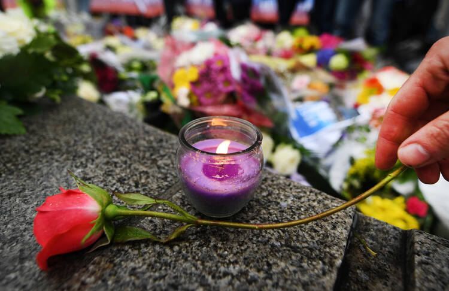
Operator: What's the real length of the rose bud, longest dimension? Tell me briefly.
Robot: Physically, the rose bud is about 0.067 meters in length.
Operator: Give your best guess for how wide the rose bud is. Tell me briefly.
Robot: Edge to edge, the rose bud spans 0.044 meters.
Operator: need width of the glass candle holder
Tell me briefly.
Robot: The glass candle holder measures 0.075 meters across.
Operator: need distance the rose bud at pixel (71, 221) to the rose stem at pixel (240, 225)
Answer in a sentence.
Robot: The distance from the rose bud at pixel (71, 221) to the rose stem at pixel (240, 225) is 0.124 meters.
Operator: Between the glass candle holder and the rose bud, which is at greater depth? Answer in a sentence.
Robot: Of the glass candle holder and the rose bud, the more distant from the viewpoint is the glass candle holder.
